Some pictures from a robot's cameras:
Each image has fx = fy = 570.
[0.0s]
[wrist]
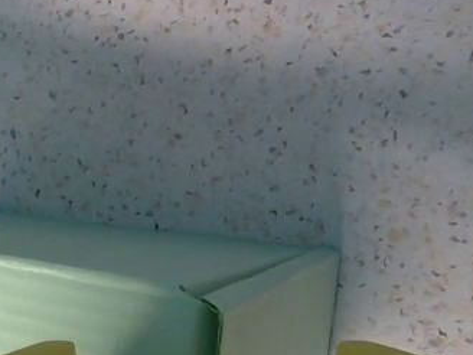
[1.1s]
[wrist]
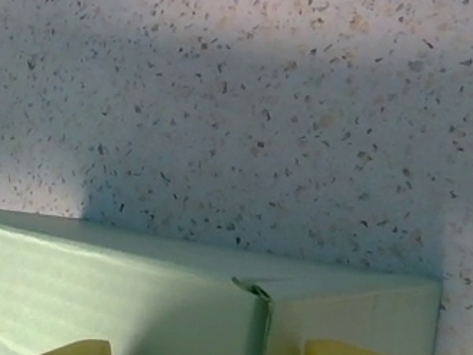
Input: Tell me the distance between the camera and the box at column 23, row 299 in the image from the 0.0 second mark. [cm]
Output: 11 centimeters
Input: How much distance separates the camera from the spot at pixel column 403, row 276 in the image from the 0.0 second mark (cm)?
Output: 18 centimeters
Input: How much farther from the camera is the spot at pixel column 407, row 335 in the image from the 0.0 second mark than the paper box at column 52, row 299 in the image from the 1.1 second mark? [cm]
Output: 7 centimeters
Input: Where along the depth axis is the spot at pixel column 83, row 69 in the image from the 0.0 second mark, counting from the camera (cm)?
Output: 23 centimeters
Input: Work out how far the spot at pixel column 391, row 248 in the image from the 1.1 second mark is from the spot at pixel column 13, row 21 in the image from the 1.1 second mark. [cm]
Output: 23 centimeters
